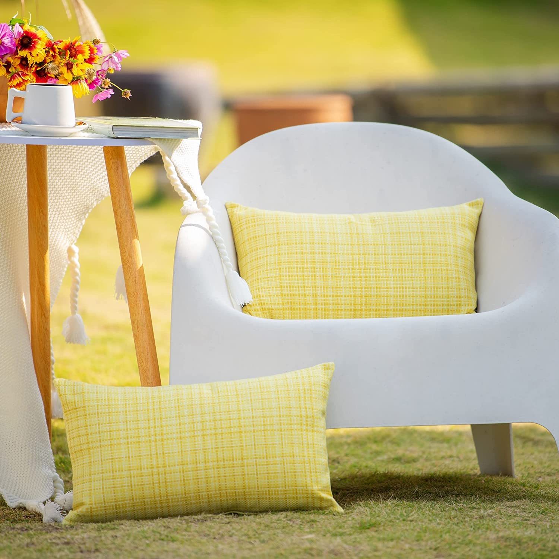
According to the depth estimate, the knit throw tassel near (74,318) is 8.8 ft from the camera.
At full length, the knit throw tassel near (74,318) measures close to 0.7 ft.
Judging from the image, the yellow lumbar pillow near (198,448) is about 1.4 ft long.
